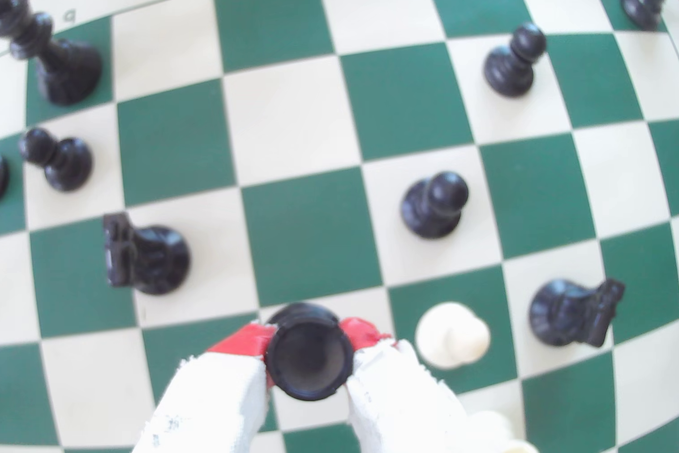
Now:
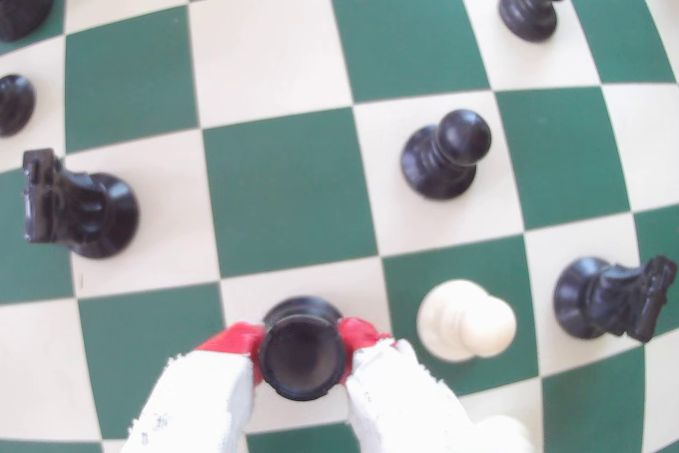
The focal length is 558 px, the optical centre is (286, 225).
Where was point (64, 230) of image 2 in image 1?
[137, 275]
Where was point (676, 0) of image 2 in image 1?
[648, 39]
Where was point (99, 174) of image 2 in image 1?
[156, 226]
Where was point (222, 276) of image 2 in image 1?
[261, 306]
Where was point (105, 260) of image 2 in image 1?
[163, 296]
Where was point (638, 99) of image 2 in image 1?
[607, 140]
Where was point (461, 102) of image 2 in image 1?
[449, 157]
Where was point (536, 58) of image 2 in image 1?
[515, 113]
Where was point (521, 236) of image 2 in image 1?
[499, 265]
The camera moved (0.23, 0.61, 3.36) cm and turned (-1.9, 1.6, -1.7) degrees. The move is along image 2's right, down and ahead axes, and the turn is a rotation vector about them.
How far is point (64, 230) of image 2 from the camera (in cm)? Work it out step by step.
Match in image 1: (137, 275)
Lens distortion: too large to triangulate
Estimated depth ≈ 10.5 cm
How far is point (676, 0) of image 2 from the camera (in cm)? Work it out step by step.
Match in image 1: (648, 39)
Lens distortion: too large to triangulate
Estimated depth ≈ 13.3 cm
